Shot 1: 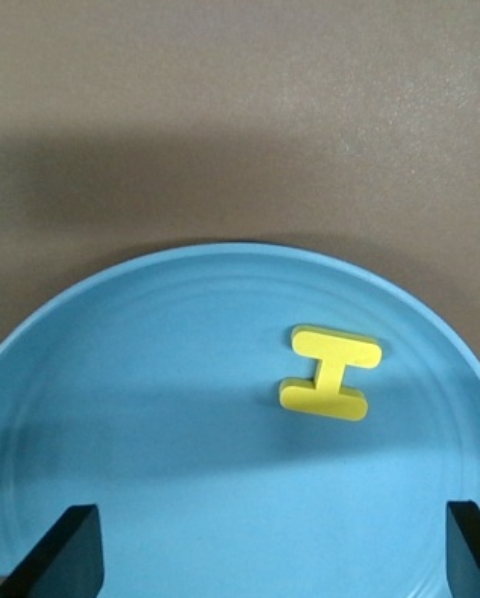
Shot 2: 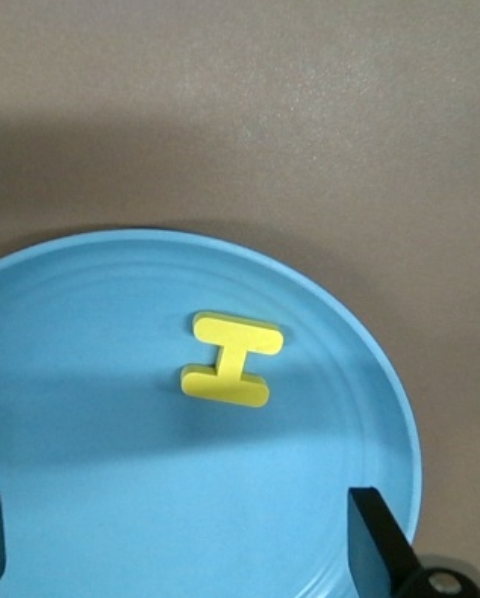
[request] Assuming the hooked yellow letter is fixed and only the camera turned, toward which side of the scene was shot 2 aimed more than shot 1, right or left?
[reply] right
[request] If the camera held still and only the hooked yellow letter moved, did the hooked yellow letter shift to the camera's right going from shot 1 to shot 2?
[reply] no
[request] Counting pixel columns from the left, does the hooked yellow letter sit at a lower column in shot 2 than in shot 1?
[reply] yes
